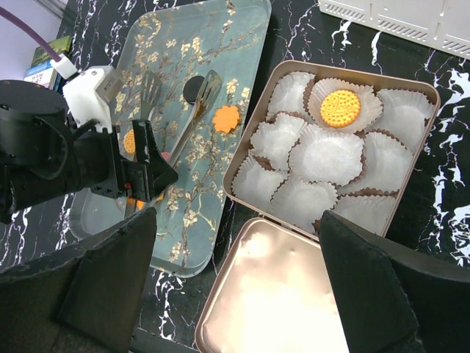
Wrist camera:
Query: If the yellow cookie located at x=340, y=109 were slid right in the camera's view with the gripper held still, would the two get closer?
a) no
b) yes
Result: a
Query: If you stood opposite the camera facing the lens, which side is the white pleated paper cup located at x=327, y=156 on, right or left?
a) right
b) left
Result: b
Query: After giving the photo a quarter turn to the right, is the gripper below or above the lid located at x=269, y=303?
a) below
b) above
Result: b
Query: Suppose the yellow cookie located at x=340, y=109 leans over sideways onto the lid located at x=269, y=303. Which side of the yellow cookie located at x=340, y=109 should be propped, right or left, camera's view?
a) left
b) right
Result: a
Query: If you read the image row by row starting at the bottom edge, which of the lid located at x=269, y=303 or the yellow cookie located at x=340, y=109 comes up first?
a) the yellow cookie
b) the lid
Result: b
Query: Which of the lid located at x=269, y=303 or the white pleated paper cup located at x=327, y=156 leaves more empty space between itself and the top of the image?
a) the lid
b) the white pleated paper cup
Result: a
